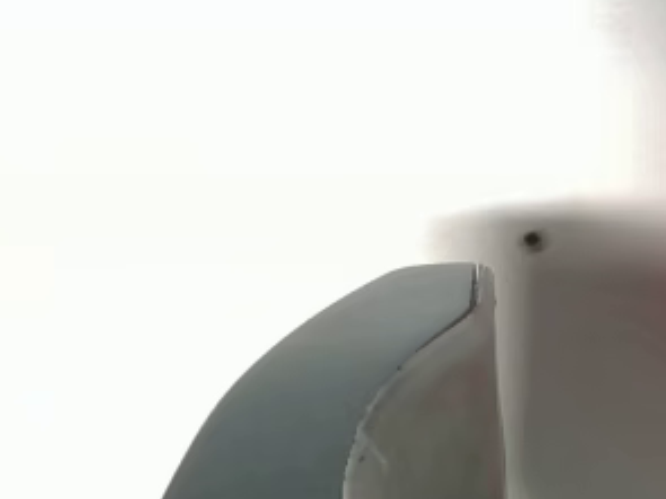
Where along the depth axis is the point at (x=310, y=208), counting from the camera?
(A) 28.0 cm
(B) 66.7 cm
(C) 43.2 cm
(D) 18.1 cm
(D)
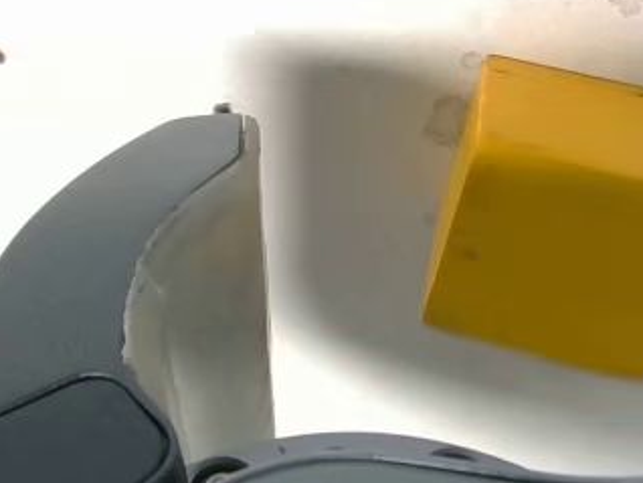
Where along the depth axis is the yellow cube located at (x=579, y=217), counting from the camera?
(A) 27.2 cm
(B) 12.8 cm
(B)
